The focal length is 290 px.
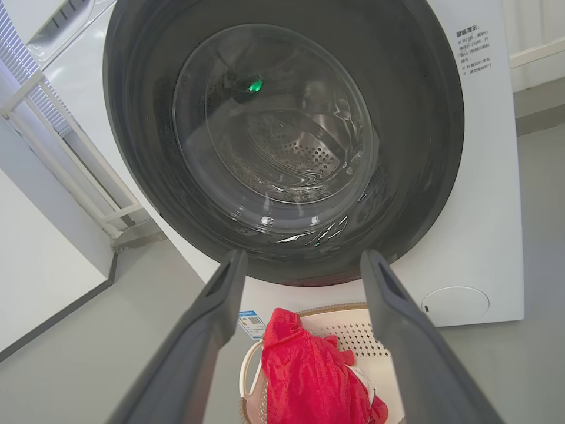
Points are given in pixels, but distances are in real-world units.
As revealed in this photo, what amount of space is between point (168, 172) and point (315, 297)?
0.341 metres

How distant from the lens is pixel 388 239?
15.10 inches

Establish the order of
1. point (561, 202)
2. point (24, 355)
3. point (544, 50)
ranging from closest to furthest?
point (561, 202), point (544, 50), point (24, 355)

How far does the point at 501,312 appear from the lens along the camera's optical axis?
46.1 centimetres

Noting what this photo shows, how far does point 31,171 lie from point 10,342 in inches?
34.19

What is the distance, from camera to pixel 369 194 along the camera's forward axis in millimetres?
384

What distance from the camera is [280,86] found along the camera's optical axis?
1.240ft

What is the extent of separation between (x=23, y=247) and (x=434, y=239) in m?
1.731

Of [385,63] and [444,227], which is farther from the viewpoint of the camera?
[444,227]

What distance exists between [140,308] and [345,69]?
3.899 feet

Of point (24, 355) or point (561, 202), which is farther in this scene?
point (24, 355)

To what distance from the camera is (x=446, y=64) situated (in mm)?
257

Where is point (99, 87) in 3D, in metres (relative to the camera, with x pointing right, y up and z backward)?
(-0.265, 0.180, -0.420)

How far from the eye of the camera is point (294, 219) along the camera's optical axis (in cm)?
47.1

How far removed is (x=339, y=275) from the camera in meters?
0.445

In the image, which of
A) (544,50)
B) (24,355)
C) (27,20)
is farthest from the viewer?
(24,355)

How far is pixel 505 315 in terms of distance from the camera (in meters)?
0.462

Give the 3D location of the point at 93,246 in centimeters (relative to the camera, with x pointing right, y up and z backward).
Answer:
(-102.9, -18.8, -159.7)

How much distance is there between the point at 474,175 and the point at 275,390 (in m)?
0.427

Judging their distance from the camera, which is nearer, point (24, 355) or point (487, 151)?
point (487, 151)

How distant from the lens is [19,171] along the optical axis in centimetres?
135.9

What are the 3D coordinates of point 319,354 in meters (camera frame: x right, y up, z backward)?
(0.060, -0.230, -0.465)

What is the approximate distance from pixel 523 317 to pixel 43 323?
1.960 m
